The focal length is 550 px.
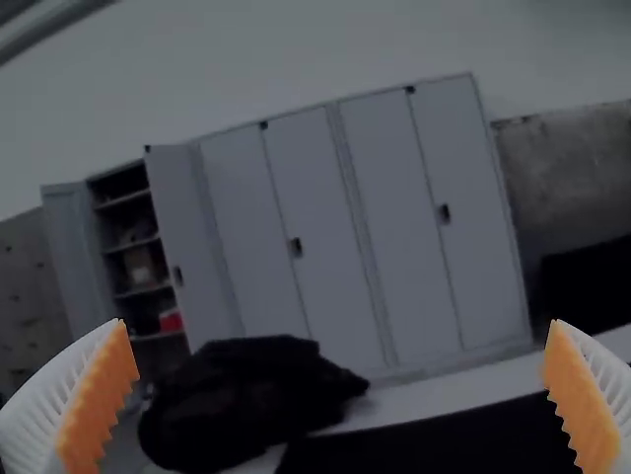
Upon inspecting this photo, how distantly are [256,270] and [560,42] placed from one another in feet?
9.96

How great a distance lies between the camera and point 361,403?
111.3 cm

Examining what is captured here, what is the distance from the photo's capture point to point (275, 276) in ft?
12.36

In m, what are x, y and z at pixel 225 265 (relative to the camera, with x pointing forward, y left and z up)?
(3.813, 0.848, -0.131)

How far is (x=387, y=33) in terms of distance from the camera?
4047 millimetres

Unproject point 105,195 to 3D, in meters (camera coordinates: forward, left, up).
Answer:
(4.151, 1.998, 0.434)

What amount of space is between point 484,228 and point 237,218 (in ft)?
5.60

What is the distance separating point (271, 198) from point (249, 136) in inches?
18.44

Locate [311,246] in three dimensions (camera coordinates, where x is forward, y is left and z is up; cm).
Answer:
(371.0, 22.4, 0.3)

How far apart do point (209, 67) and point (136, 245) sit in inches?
62.83

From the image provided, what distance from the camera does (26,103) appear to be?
4517mm

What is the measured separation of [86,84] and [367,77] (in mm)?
2660

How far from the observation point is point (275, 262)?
3757 mm

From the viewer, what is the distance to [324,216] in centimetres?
367.5

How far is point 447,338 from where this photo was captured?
3.66m

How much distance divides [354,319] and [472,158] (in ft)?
4.46

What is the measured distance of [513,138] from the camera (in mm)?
3982

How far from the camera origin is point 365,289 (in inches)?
145.49
